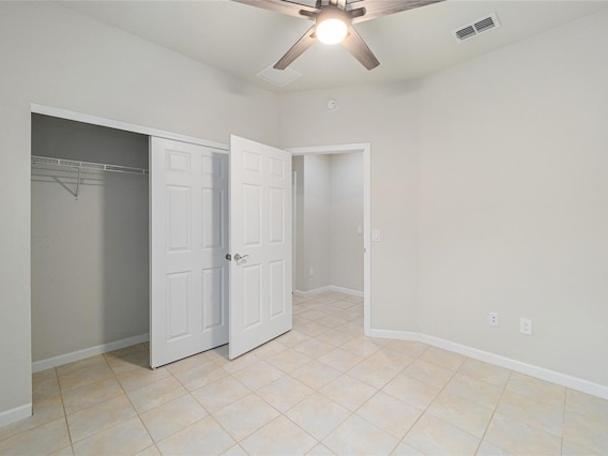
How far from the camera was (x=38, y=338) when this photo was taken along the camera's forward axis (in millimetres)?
2534

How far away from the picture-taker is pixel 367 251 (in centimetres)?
319

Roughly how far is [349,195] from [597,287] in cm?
338

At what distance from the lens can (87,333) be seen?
2787mm

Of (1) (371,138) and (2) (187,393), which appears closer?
(2) (187,393)

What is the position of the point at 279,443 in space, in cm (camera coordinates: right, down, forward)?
(-13, 122, 165)

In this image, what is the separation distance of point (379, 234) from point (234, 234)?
5.05 ft

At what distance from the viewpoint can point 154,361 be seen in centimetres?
251

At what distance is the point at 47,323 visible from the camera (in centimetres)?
258

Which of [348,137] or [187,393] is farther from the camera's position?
[348,137]

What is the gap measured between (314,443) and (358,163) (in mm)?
4053

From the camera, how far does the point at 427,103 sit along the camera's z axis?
115 inches

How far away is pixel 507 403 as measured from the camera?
198 centimetres

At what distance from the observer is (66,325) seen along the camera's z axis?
2675 mm

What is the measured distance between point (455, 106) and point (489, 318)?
2.00 meters

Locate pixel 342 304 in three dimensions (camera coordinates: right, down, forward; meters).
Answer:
(0.58, 1.16, 4.38)

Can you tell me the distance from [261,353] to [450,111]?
2.95m

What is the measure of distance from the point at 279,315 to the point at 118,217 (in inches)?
76.0

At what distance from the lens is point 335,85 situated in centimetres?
318

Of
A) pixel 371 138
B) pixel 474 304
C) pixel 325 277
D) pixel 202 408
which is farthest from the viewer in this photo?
pixel 325 277

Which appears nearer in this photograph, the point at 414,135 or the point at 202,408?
the point at 202,408

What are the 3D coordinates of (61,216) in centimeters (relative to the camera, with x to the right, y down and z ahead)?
(-215, -10, 264)

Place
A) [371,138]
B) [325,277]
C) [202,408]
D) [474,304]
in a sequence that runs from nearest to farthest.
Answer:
[202,408], [474,304], [371,138], [325,277]
